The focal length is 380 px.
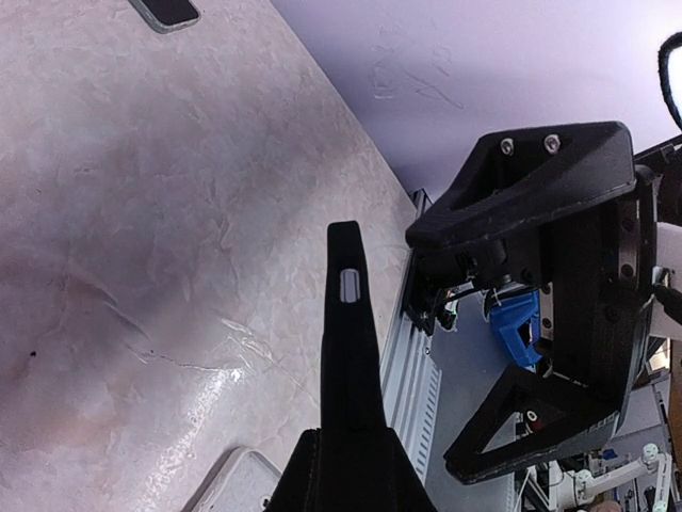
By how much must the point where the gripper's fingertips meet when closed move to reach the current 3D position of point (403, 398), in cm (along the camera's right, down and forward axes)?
(6.7, 10.9, 30.7)

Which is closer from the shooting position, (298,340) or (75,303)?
(75,303)

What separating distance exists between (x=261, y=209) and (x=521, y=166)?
24.1cm

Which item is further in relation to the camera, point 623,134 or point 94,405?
point 94,405

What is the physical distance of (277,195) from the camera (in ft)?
1.15

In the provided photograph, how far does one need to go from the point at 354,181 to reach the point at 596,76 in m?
0.46

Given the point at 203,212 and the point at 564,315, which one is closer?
the point at 564,315

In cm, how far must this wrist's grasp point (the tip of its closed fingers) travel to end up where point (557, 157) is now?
10.4

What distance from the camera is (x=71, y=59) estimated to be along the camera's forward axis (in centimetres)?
20.1

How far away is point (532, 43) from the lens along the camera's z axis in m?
0.49

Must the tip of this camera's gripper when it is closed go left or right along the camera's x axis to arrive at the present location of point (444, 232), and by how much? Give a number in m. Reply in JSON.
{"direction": "right", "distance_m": 0.026}

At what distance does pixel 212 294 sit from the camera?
25.3 cm

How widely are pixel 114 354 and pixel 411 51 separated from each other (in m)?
0.60

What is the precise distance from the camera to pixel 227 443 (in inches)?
8.56

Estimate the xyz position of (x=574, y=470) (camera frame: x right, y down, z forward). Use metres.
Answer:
(0.633, 0.583, 0.772)

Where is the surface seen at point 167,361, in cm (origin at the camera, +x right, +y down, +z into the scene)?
(-10.6, 6.4, 20.7)

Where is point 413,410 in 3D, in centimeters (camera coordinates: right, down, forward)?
(8.3, 17.7, 40.7)

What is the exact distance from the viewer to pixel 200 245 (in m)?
0.26

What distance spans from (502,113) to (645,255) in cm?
54.6

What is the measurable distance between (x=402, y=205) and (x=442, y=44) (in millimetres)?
281

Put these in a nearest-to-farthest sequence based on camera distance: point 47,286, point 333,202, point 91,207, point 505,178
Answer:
point 505,178 < point 47,286 < point 91,207 < point 333,202

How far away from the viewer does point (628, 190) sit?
9.8 centimetres

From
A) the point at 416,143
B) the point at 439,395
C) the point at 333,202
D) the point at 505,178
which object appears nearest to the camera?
the point at 505,178

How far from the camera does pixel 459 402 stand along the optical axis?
20.29 inches

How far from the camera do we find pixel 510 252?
0.16 meters

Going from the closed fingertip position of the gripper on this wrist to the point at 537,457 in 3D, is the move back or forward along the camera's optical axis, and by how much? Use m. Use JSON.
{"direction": "forward", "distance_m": 0.025}

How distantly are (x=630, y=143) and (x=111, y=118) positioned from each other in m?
0.30
